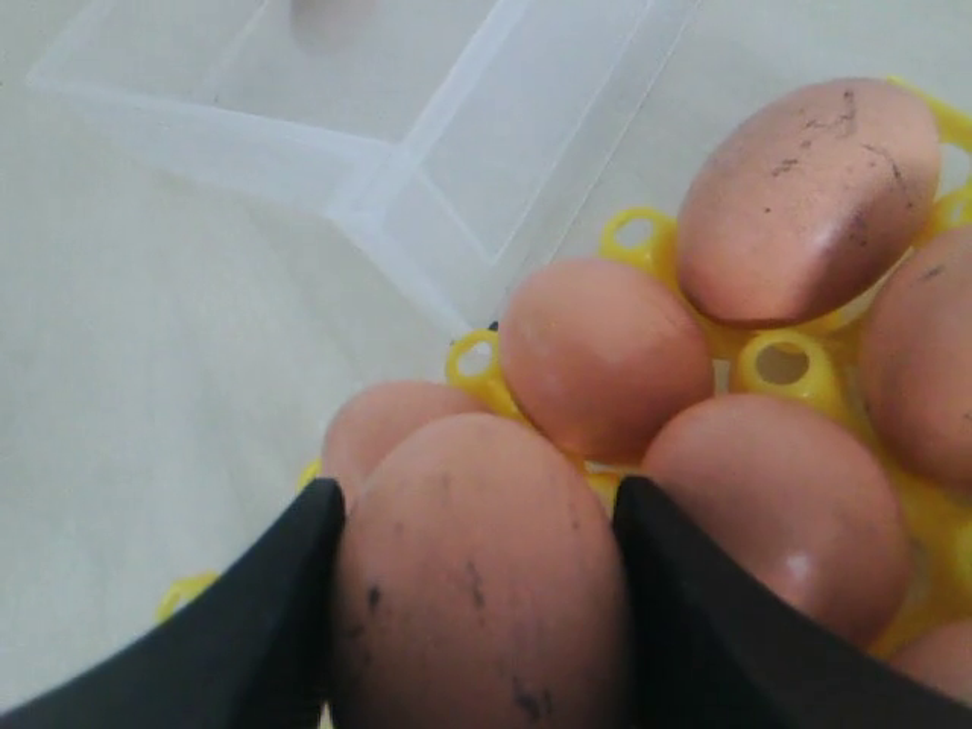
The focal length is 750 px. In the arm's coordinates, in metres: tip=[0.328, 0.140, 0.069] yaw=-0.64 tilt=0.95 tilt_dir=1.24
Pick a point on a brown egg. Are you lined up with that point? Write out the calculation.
Brown egg: pixel (480, 599)
Where the gripper would land, going straight down: (480, 530)
Gap right in the picture ≈ 0.012 m
Gap up in the picture ≈ -0.017 m
Picture right, in the arm's axes = (cos(yaw), sin(yaw)) = (cos(-0.64), sin(-0.64)) = (0.802, -0.597)
Picture up, in the arm's axes = (-sin(yaw), cos(yaw)) = (0.597, 0.802)
Move = gap right × picture right + gap up × picture up = 0.012 × (0.802, -0.597) + (-0.017) × (0.597, 0.802) = (-0.001, -0.021) m
Target = tip + move = (0.328, 0.140) + (-0.001, -0.021) = (0.327, 0.119) m
Distance to move = √((-0.001)² + (-0.021)²) = 0.021 m
Lined up (within 0.02 m)? 0.021 ≥ 0.02, so no
